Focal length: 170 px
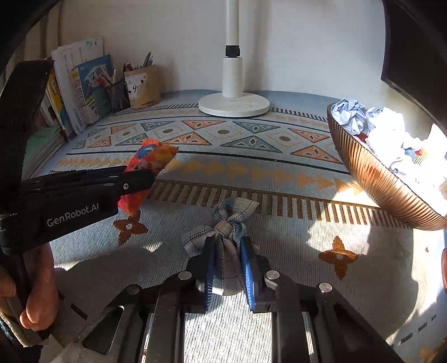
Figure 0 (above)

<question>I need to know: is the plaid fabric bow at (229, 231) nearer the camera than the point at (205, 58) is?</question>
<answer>yes</answer>
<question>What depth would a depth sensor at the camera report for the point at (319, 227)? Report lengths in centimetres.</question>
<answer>14.6</answer>
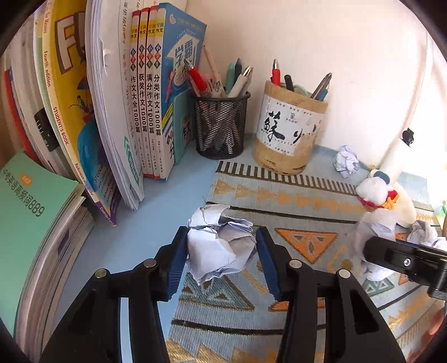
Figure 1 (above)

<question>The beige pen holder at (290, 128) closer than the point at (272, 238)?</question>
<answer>no</answer>
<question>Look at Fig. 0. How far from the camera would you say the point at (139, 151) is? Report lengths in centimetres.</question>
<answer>16.3</answer>
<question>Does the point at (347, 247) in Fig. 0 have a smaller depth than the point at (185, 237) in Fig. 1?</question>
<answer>no</answer>
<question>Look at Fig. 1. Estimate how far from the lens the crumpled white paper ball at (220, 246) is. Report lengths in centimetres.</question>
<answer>10.3</answer>
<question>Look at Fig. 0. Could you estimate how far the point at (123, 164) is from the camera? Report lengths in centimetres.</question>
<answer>21.8</answer>
